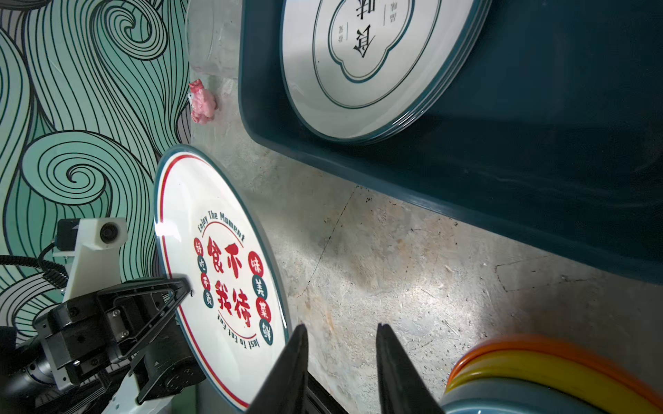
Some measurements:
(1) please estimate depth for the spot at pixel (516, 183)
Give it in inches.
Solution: 6.2 in
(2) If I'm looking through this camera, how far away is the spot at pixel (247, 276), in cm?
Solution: 16.8 cm
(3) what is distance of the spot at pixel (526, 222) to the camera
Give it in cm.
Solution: 10.9 cm
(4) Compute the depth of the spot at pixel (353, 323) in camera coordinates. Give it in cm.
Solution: 27.3 cm
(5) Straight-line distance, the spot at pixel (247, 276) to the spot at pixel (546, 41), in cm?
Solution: 24.4 cm
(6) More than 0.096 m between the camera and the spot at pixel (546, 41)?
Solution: yes
